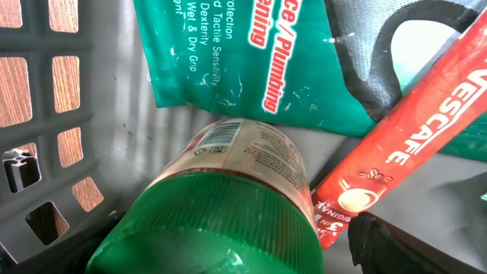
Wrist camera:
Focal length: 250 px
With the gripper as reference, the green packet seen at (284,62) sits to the right.
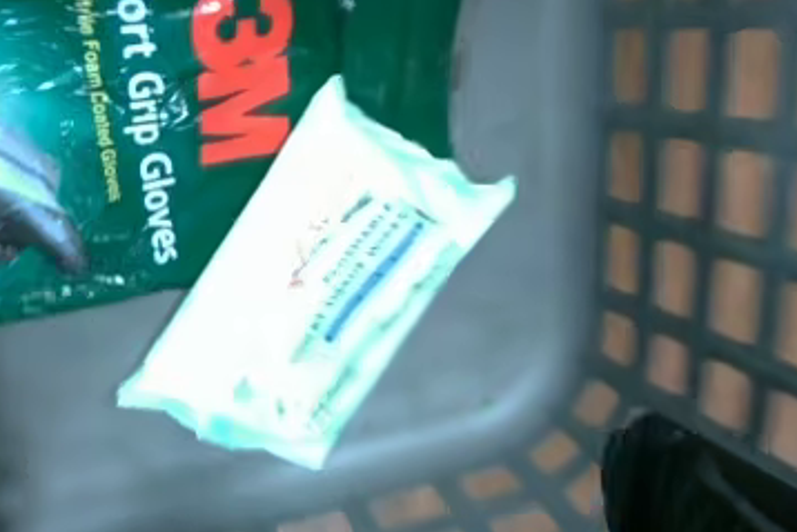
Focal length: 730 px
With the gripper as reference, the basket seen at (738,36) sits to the right.
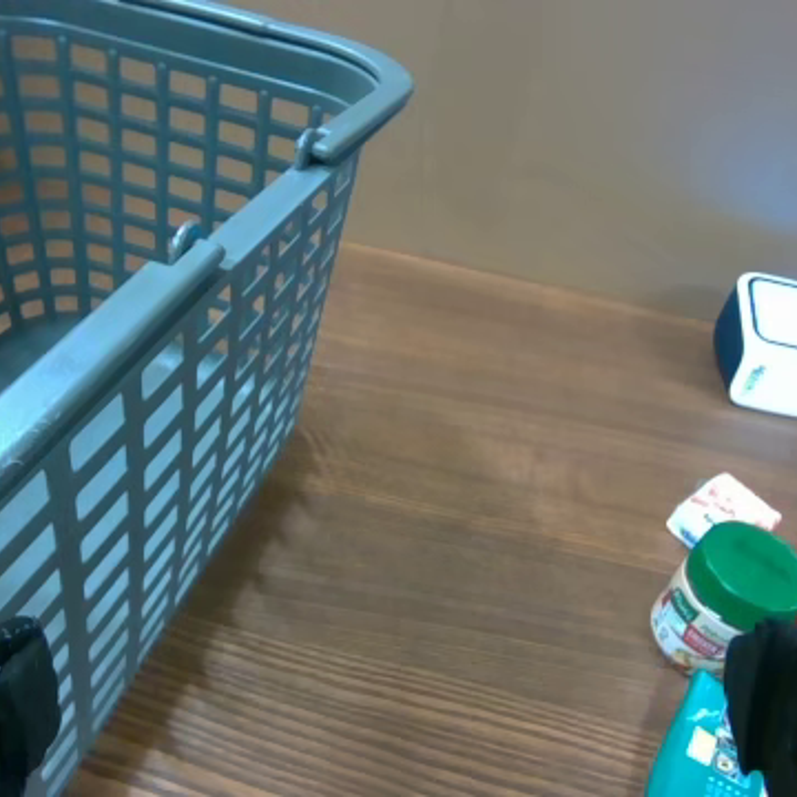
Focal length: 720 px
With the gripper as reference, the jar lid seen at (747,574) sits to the right.
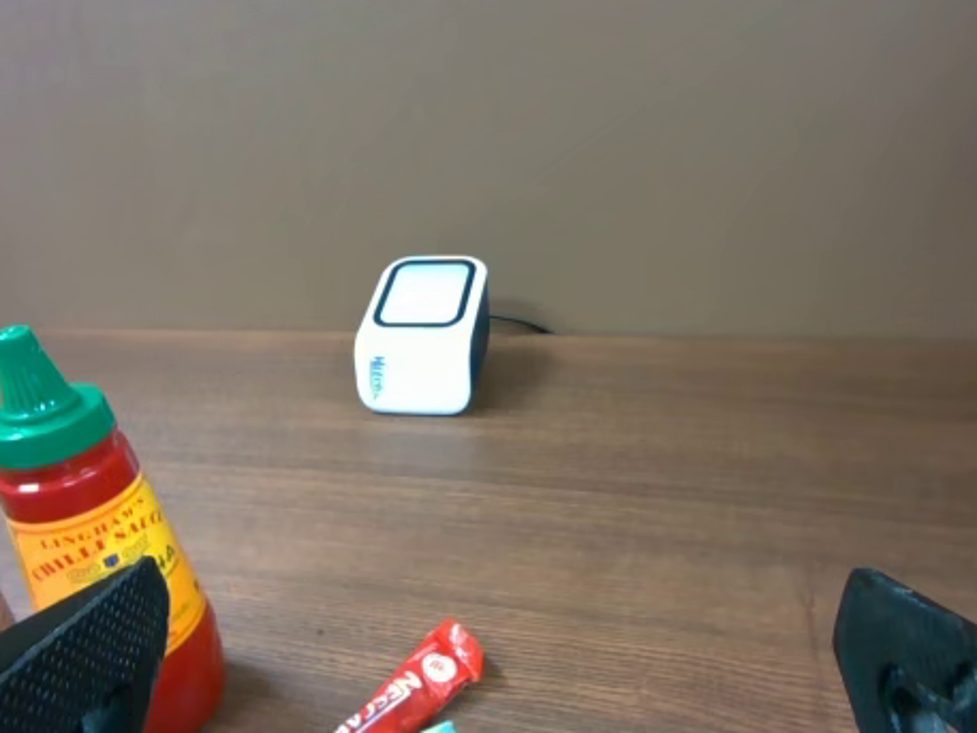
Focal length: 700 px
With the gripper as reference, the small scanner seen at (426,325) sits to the left.
